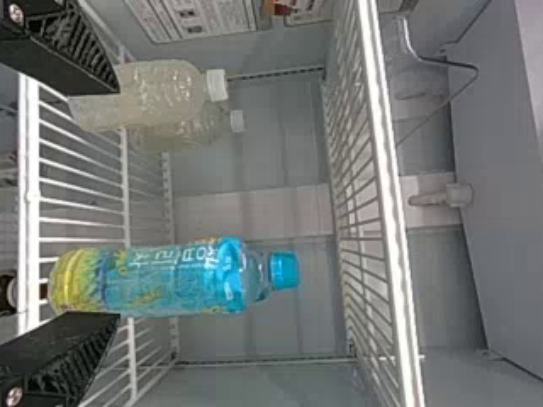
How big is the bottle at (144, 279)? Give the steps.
Real span ~ 20.7 cm
Endpoints: (49, 284), (298, 272)
Apparent span = sqrt((298 - 49)**2 + (284 - 272)**2) = 249 px
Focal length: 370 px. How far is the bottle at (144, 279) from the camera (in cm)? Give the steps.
Depth = focal length * real span / apparent span = 370 * 20.7 / 249 = 30.8 cm
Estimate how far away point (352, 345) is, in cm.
54.8
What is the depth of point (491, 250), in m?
0.494
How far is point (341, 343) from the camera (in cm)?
57.7
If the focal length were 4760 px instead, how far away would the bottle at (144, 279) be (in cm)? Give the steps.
Depth = focal length * real span / apparent span = 4760 * 20.7 / 249 = 395.7 cm
